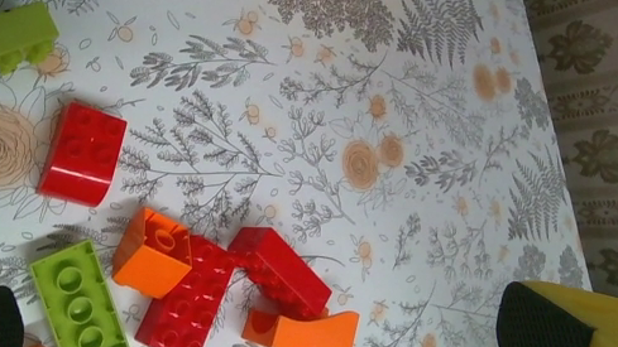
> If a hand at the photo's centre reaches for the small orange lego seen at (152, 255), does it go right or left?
left
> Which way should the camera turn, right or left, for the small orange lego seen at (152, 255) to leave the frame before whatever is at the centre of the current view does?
right
